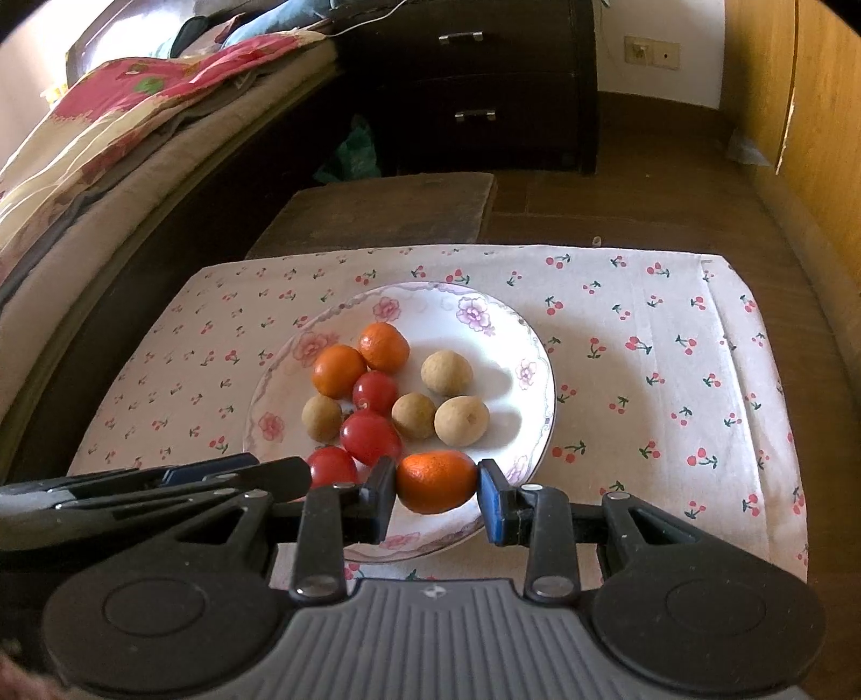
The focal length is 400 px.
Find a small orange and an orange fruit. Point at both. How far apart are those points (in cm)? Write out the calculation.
Small orange: pixel (383, 348), depth ≈ 24.6 cm
Orange fruit: pixel (435, 482), depth ≈ 13.1 cm
Difference across the image ≈ 6.1 cm
Depth difference = 24.6 - 13.1 = 11.5 cm
Distance = sqrt(difference across the image^2 + depth difference^2) = sqrt(6.1^2 + 11.5^2) = 13.0 cm
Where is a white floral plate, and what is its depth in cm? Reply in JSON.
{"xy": [435, 314], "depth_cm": 27.4}
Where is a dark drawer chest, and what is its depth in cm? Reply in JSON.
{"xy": [464, 83], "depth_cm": 72.1}
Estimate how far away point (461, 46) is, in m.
0.644
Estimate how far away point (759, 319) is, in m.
0.230
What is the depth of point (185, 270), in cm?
45.4
